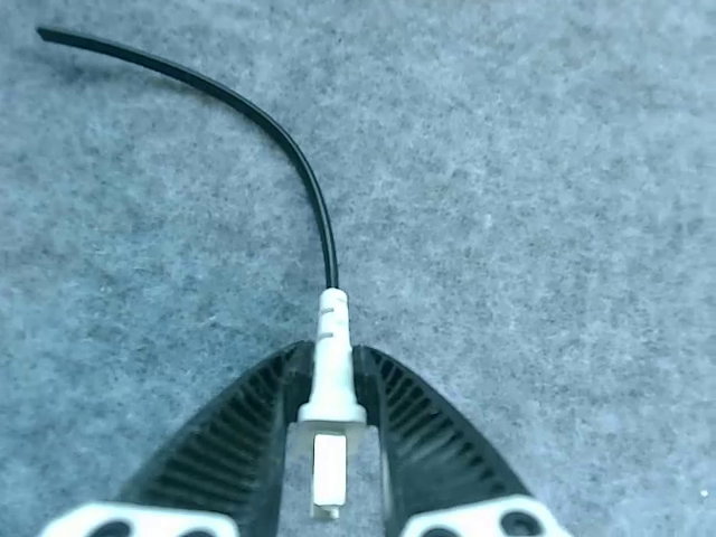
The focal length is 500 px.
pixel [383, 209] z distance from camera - 15 cm
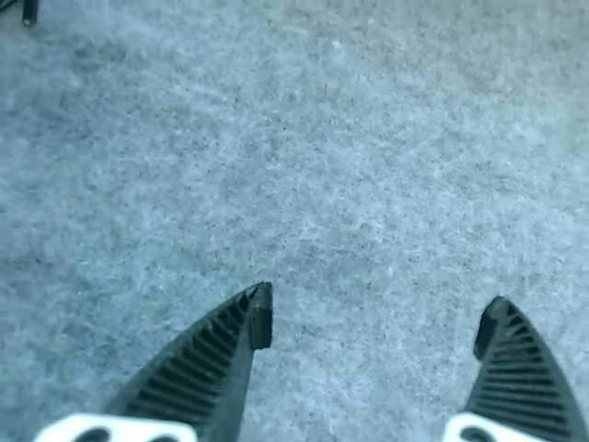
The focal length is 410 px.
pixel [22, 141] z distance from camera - 16 cm
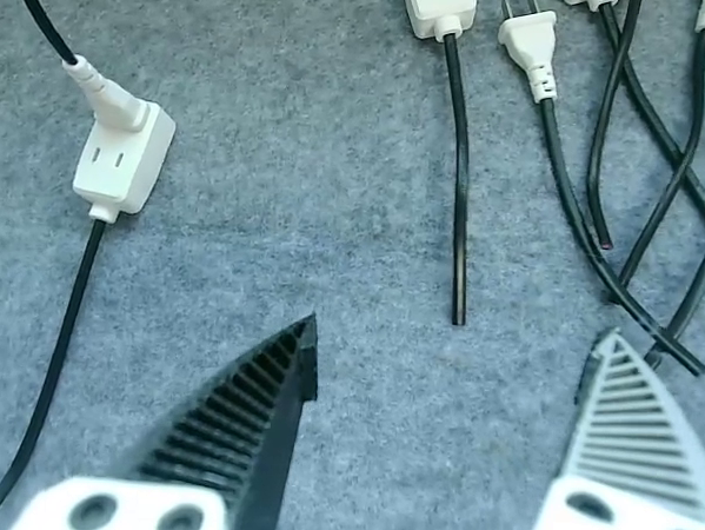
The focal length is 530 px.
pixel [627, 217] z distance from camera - 22 cm
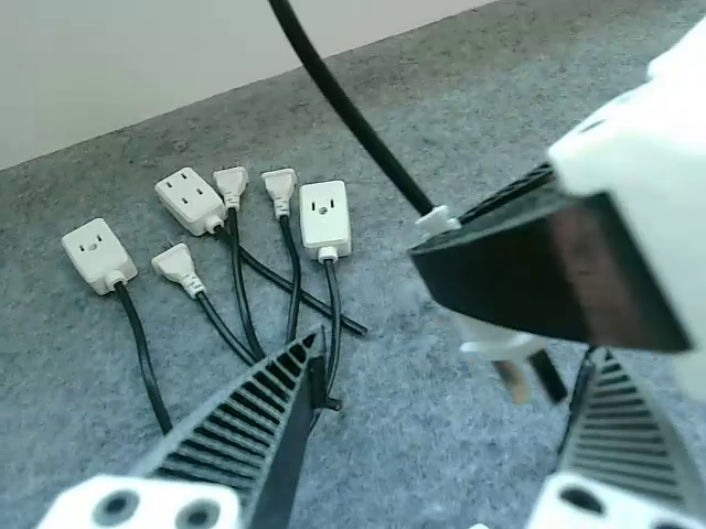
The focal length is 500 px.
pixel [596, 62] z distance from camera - 39 cm
